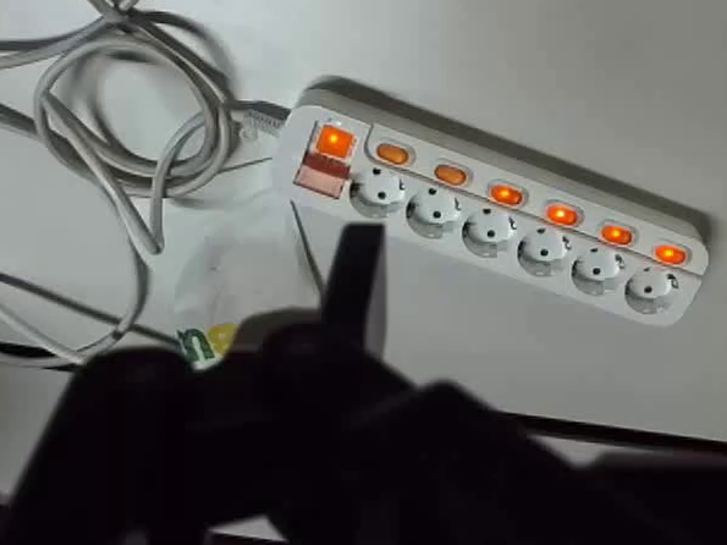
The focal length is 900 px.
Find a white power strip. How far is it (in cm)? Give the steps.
Position in the image: (461, 198)
Endpoints: (283, 131), (703, 276)
Apparent size = √((703 - 283)² + (276 - 131)²) = 444 px
True size ≈ 31.5 cm
Distance from the camera = focal length · true size / apparent size = 900 · 31.5 / 444 = 63.9 cm
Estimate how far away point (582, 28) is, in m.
0.61
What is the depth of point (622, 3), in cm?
60.4
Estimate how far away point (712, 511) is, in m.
0.09
